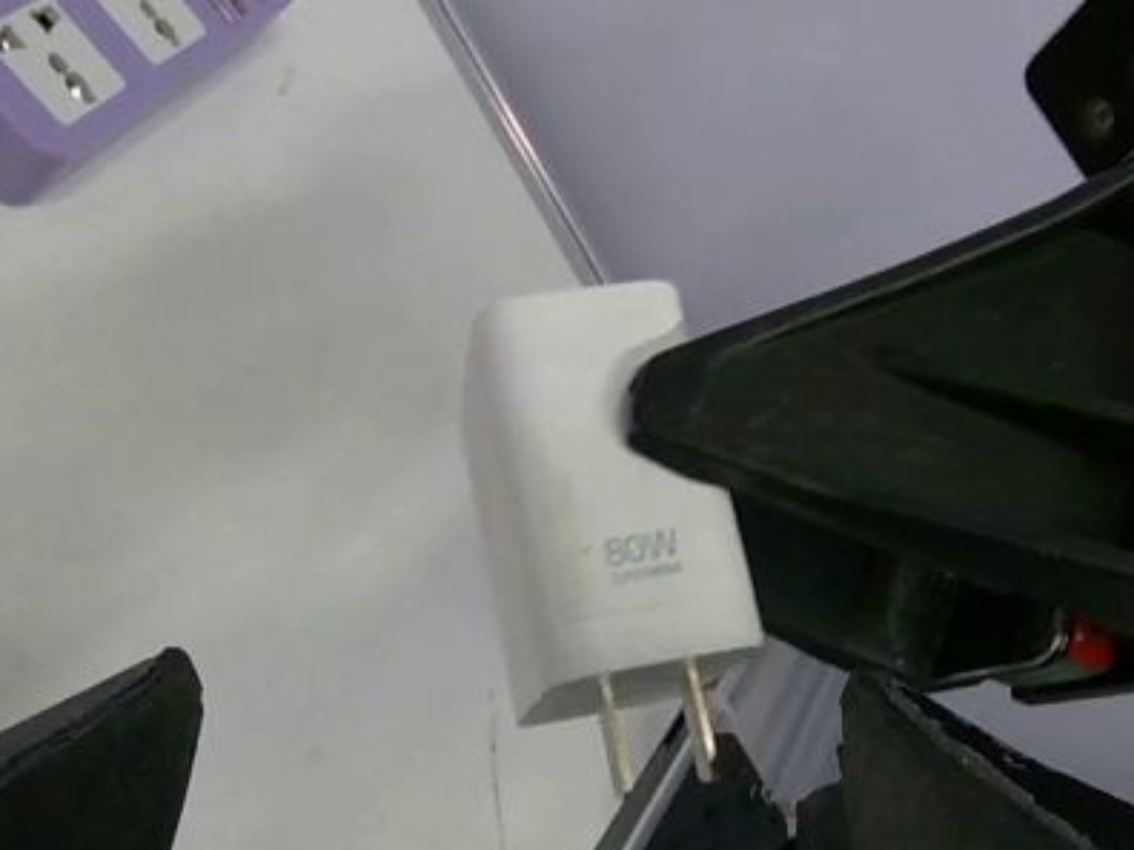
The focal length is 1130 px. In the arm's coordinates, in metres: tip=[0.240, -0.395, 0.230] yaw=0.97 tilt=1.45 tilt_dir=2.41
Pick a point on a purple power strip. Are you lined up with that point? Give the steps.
Purple power strip: at (110, 41)
Spot straight below the gripper: (515, 689)
Offset right in the image ~ -0.026 m
Offset up in the image ~ 0.263 m
Image right, in the arm's axes = (cos(yaw), sin(yaw)) = (cos(0.97), sin(0.97)) = (0.565, 0.825)
Image up, in the arm's axes = (-sin(yaw), cos(yaw)) = (-0.825, 0.565)
Move = offset right * image right + offset up * image up = -0.026 * (0.565, 0.825) + 0.263 * (-0.825, 0.565) = (-0.232, 0.127) m
New position = tip + move = (0.240, -0.395) + (-0.232, 0.127) = (0.008, -0.268) m
Distance to move = sqrt((-0.232)**2 + 0.127**2) = 0.264 m
Lined up (within 0.02 m)? 0.264 >= 0.02, so no
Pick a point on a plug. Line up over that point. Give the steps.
Plug: at (608, 507)
Spot straight below the gripper: (515, 689)
Offset right in the image ~ 0.001 m
Offset up in the image ~ 0.023 m
Image right, in the arm's axes = (cos(yaw), sin(yaw)) = (cos(0.97), sin(0.97)) = (0.565, 0.825)
Image up, in the arm's axes = (-sin(yaw), cos(yaw)) = (-0.825, 0.565)
Move = offset right * image right + offset up * image up = 0.001 * (0.565, 0.825) + 0.023 * (-0.825, 0.565) = (-0.018, 0.014) m
New position = tip + move = (0.240, -0.395) + (-0.018, 0.014) = (0.222, -0.381) m
Distance to move = sqrt((-0.018)**2 + 0.014**2) = 0.023 m
Lined up before moving (within 0.02 m)? 0.023 >= 0.02, so no
